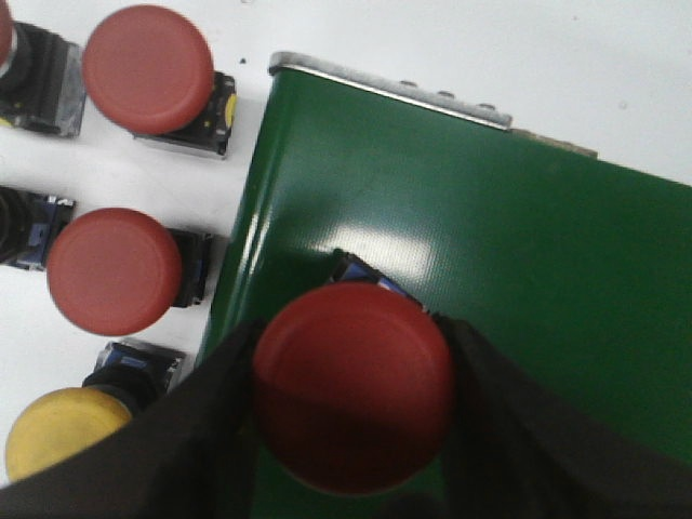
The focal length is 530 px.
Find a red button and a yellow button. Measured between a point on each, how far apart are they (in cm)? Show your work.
Red button: pixel (114, 260), depth ≈ 15.6 cm
Yellow button: pixel (70, 418), depth ≈ 15.5 cm
Offset across the image ≈ 4.8 cm
Depth offset = 15.6 − 15.5 = 0.1 cm
Distance = √(offset across the image² + depth offset²) = √(4.8² + 0.1²) = 4.8 cm
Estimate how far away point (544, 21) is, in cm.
25.0
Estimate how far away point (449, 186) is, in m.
0.173
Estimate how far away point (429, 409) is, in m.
0.099
